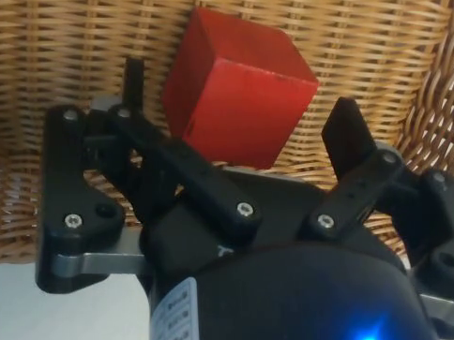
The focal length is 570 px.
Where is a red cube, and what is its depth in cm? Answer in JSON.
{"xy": [240, 86], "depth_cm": 23.9}
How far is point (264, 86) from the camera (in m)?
0.241
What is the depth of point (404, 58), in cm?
30.9
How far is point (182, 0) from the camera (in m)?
0.269
